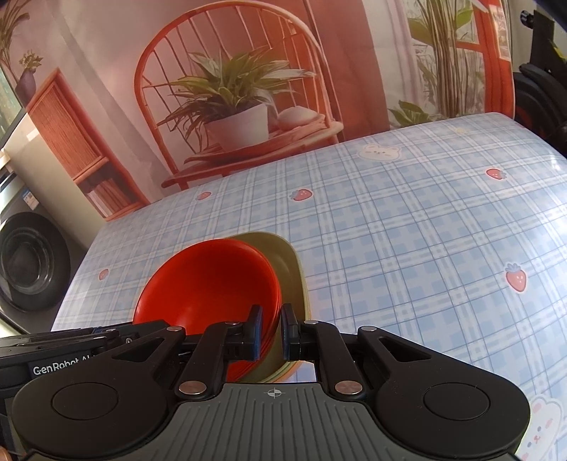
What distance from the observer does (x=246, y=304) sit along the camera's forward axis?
192mm

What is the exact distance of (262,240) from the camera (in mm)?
248

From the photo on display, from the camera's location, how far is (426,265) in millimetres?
210

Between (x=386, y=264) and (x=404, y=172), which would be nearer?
(x=386, y=264)

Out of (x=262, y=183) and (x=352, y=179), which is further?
(x=262, y=183)

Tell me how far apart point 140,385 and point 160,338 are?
0.097ft

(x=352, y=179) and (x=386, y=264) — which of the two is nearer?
(x=386, y=264)

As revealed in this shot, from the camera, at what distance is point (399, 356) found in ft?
0.237

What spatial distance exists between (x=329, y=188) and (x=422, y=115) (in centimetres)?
39.6

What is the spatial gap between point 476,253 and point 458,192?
0.294 feet

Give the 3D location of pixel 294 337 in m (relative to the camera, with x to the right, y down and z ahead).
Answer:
(0.008, 0.034, 0.095)

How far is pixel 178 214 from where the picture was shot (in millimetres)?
425

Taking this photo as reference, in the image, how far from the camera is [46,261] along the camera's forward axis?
98.5 cm

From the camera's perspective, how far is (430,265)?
20.9 cm

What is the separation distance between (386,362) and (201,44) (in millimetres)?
560

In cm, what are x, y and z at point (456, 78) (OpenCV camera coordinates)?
(42.4, -38.8, 40.0)

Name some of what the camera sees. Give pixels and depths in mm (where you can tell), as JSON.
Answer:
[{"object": "washing machine", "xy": [25, 262]}, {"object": "green plates", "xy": [287, 266], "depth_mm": 227}]

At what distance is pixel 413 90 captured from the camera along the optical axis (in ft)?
1.482
